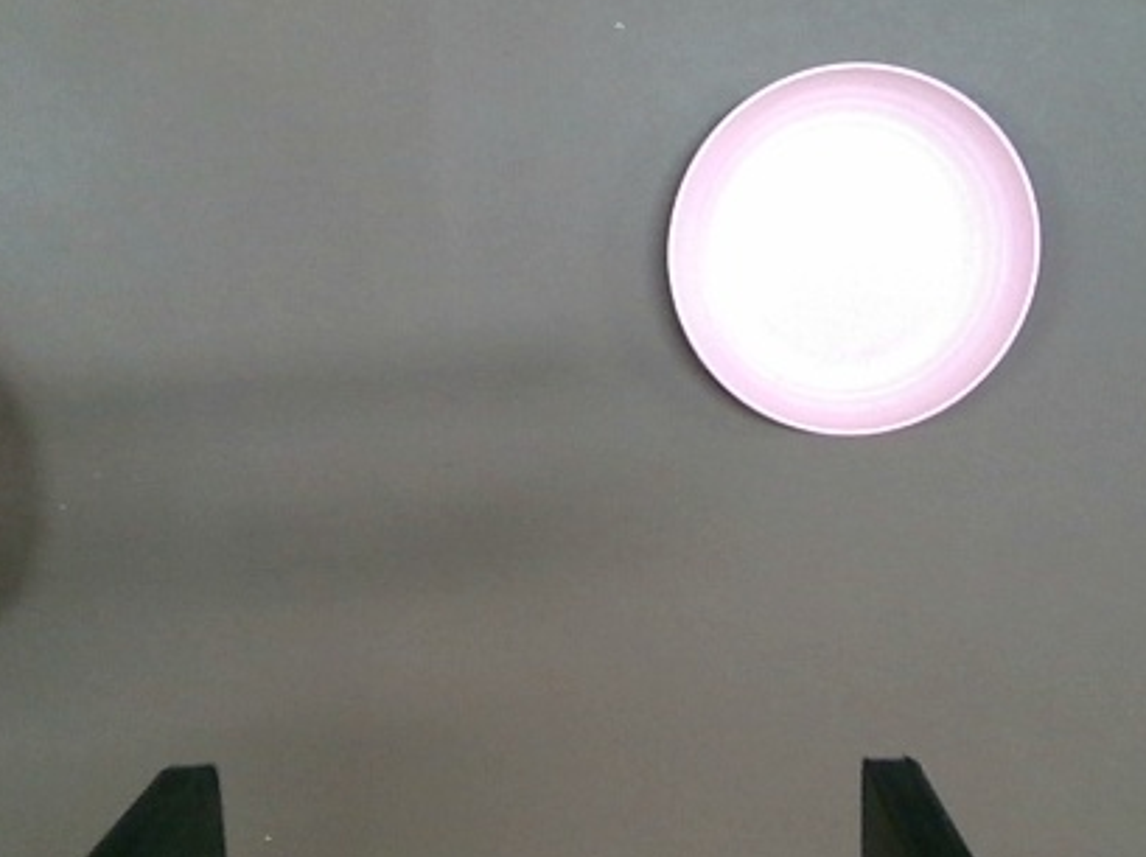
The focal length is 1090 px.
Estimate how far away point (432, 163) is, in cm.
59.8
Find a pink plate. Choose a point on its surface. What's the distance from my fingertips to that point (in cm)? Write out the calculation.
Where the fingertips would meet: at (543, 779), depth ≈ 16.4 cm
Pink plate: at (853, 250), depth ≈ 59.0 cm
Forward = object depth − fingertip depth = 59.0 − 16.4 = 42.6 cm
Right of the fingertips ≈ 14.0 cm
Down from the fingertips ≈ -13.3 cm
Straight-line distance = √(forward² + right² + down²) = √(42.6² + 14.0² + (-13.3)²) = 46.8 cm
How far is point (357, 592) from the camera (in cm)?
64.0
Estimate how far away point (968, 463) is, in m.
0.616
